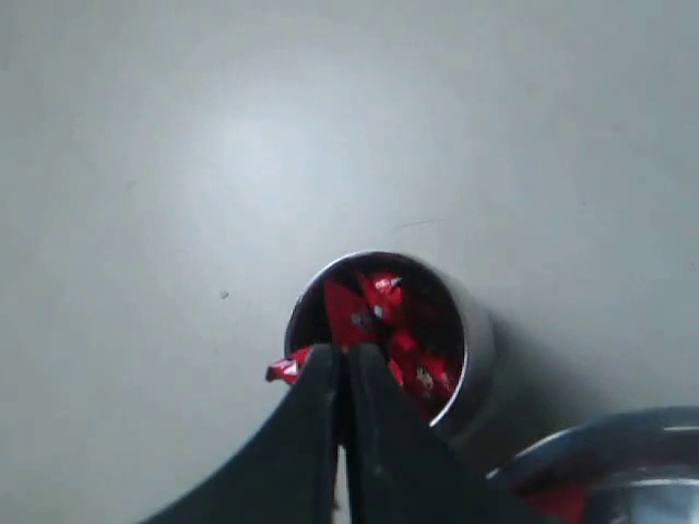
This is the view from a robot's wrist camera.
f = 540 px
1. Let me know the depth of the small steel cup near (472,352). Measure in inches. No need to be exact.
7 in
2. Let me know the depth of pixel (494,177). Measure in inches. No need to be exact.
10 in
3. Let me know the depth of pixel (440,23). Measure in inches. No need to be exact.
12 in
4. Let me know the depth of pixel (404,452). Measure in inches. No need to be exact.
3 in
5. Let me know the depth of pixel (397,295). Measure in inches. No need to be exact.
8 in
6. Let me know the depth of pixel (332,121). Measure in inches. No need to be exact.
12 in
